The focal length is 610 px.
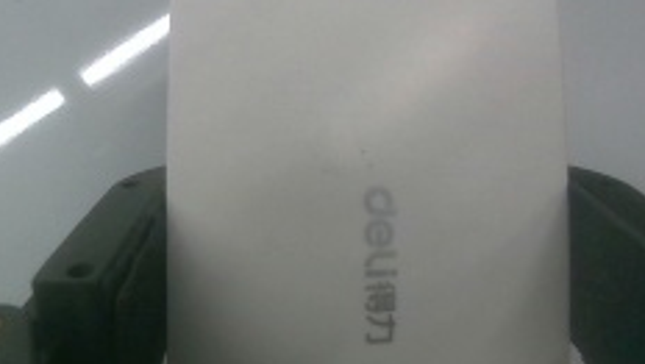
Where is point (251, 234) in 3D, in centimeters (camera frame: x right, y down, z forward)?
(-1.0, 0.8, 8.8)

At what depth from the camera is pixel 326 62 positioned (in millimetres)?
91

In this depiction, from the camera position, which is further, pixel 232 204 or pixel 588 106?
pixel 588 106

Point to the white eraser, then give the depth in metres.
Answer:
(362, 182), 0.090 metres

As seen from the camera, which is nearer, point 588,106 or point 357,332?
point 357,332

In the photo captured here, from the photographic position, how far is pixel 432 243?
0.09m

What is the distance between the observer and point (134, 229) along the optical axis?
79 millimetres

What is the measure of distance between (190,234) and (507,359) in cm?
5.1

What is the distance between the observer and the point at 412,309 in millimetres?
90

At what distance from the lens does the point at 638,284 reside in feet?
0.25

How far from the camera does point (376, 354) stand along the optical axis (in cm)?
8.9

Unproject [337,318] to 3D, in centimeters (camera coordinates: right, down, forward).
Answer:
(0.2, 2.0, 8.9)

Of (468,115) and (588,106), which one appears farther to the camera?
(588,106)

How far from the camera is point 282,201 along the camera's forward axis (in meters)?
0.09

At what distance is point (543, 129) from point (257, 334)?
0.05m

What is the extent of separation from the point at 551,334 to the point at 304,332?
0.04m

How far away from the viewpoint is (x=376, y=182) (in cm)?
9.0

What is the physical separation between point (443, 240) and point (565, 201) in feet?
0.07
